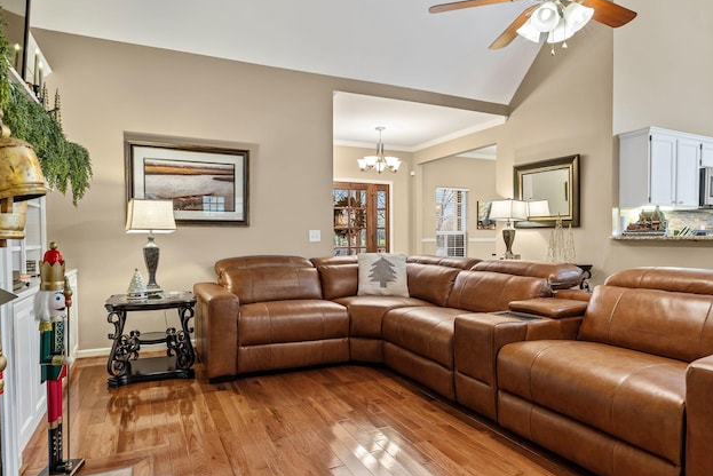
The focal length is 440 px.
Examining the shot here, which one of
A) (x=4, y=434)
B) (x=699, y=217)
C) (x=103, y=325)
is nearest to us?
(x=4, y=434)

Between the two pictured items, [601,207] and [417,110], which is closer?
[601,207]

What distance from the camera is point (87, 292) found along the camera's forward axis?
3823 mm

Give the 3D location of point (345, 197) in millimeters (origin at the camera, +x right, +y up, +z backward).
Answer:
(-202, 714, -7673)

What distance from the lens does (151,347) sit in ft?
13.5

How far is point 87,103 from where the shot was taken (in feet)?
12.5

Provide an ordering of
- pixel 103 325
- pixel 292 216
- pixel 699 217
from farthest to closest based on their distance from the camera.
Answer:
pixel 699 217, pixel 292 216, pixel 103 325

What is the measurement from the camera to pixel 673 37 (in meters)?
4.88

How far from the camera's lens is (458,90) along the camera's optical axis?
5.48 meters

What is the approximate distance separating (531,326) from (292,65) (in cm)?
352

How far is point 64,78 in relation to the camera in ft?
12.2

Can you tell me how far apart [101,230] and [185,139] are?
1.12m

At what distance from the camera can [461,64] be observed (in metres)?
5.09

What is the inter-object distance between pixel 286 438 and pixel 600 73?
4727 mm

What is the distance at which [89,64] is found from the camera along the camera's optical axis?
12.5 feet

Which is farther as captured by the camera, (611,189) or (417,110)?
(417,110)

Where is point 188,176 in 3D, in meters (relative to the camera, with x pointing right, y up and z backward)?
(-1.60, 0.58, -4.16)

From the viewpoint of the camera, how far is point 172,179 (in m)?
4.09

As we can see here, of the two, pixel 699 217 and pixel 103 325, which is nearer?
pixel 103 325

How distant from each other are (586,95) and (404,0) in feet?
7.53

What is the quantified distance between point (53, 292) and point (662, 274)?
2.99 m

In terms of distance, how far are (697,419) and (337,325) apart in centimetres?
245

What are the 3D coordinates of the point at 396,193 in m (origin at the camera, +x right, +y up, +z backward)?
(0.74, 0.81, -8.04)
